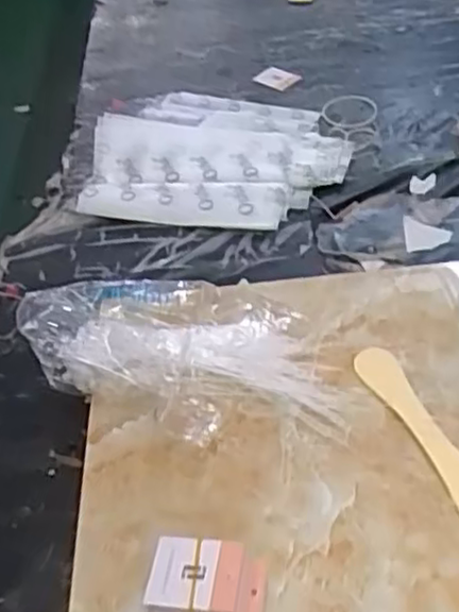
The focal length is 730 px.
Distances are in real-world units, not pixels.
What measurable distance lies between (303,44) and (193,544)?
29.93 inches

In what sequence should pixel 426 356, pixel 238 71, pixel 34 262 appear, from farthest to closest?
pixel 238 71 > pixel 34 262 > pixel 426 356

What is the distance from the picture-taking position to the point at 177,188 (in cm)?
71.0

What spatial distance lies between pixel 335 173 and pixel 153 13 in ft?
1.813

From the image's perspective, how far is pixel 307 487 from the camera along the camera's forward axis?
0.469 metres

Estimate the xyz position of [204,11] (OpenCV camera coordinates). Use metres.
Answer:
(-0.038, -0.445, 1.079)

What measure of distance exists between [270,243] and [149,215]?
12.4 centimetres

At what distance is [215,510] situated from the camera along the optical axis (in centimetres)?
46.4

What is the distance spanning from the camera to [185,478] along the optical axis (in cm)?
48.4

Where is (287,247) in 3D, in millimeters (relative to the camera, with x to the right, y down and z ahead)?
(52, -53, 655)

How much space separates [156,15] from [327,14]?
26.1cm

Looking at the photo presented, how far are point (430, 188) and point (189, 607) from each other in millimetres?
471

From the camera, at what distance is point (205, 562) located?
415mm

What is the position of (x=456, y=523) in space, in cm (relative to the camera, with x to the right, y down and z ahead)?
(13.5, 12.9, 44.4)

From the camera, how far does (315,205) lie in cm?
68.9

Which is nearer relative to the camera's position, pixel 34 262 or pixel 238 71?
pixel 34 262

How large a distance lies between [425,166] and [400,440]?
1.146 feet

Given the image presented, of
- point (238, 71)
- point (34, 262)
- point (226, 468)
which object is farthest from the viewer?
point (238, 71)

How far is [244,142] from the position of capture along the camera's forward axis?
0.736 meters

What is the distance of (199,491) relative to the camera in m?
0.475

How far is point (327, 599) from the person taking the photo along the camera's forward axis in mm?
419

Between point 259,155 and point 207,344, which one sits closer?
point 207,344

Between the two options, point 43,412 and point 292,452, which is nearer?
point 292,452
